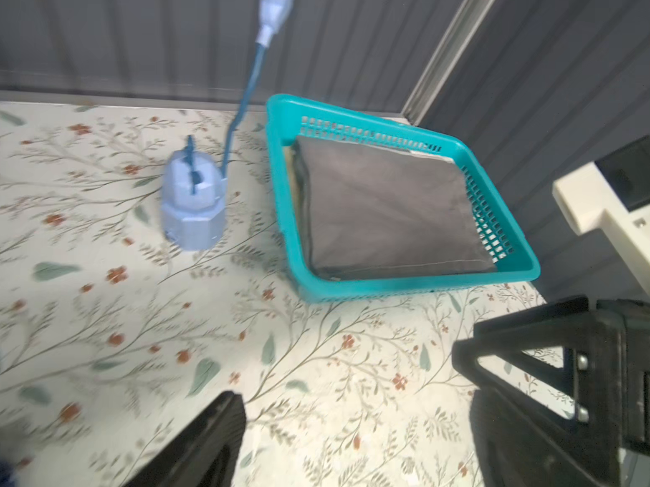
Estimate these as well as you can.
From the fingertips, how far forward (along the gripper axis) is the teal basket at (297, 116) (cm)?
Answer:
34.1
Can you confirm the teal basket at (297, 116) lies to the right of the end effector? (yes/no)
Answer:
No.
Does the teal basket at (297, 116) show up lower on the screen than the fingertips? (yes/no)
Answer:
No.
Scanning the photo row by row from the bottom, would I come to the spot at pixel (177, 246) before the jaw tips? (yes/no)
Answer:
No.
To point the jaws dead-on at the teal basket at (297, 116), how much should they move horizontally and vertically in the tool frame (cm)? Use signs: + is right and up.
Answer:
[-7.4, 6.0]
